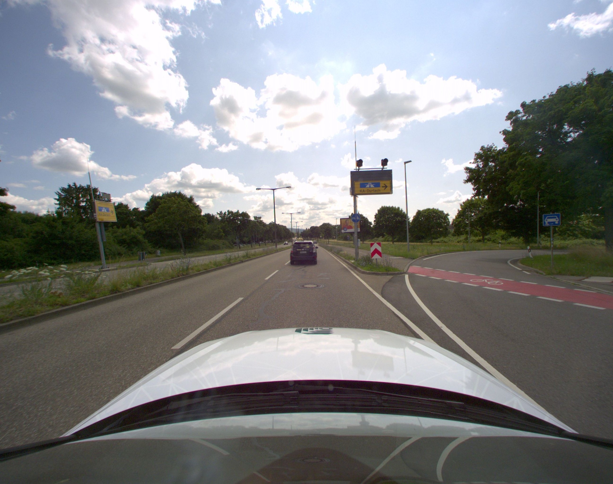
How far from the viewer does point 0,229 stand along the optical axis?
249ft

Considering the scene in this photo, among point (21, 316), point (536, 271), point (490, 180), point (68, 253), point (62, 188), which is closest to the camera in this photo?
point (21, 316)

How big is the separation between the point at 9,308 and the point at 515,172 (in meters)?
24.0

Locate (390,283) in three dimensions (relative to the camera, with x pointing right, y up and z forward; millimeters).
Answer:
(2814, -1501, 8095)

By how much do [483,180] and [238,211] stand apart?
170ft

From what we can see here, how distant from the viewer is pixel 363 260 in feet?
39.6

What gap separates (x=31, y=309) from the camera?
4556mm

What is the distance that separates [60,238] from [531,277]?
4012 centimetres

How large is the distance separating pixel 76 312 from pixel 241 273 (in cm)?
643

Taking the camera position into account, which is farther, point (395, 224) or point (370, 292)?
point (395, 224)

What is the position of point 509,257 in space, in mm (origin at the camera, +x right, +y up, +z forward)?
(18243, -1564, 21041)

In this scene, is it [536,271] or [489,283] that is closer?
[489,283]

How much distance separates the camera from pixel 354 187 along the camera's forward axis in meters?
14.5

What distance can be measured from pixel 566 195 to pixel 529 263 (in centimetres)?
902

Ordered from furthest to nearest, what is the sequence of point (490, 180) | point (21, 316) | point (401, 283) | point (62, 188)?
point (62, 188)
point (490, 180)
point (401, 283)
point (21, 316)

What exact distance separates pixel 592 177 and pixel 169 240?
50.4 m

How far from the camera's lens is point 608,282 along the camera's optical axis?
28.4 feet

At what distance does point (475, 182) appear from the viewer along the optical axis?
20.4 metres

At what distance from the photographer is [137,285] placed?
23.9 ft

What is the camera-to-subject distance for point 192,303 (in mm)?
5871

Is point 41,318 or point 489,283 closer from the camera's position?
point 41,318

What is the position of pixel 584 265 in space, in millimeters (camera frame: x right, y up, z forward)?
(13592, -1217, 11377)

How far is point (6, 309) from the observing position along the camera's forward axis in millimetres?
4478
